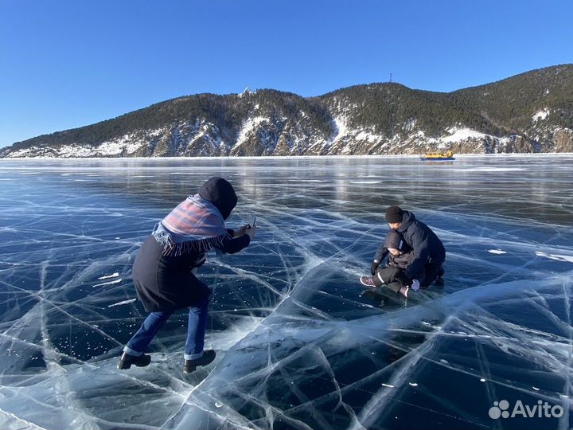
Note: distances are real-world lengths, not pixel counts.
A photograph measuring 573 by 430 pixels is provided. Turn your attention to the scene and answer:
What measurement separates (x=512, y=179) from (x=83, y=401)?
20503 mm

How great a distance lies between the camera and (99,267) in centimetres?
543

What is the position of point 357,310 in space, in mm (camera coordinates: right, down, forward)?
(751, 1003, 3928)

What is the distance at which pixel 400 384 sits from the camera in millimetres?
2695

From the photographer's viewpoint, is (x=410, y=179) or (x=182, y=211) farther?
(x=410, y=179)

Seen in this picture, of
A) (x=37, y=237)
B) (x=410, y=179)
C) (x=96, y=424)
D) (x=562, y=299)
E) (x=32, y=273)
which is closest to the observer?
(x=96, y=424)

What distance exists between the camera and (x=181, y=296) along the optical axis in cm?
261

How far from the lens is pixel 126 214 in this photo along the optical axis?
980 cm

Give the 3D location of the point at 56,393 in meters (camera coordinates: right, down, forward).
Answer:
(-1.67, 1.29, 2.69)

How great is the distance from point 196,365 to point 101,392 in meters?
0.68

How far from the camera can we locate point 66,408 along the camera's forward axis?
8.31ft

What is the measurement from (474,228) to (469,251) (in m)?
1.83

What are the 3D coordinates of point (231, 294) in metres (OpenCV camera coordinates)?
(-0.66, 0.95, 4.48)

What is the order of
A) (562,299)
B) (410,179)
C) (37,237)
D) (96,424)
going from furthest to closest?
(410,179) → (37,237) → (562,299) → (96,424)

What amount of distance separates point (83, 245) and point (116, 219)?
2607 mm

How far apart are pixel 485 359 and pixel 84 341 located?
346 centimetres

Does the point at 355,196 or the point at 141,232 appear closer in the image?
the point at 141,232

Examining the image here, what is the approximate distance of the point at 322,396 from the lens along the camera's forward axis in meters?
2.57

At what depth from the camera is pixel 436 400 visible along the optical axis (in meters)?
2.50

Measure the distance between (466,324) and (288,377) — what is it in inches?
73.9

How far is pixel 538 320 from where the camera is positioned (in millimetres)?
3625

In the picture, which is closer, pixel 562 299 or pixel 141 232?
pixel 562 299

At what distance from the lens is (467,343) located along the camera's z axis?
3225mm
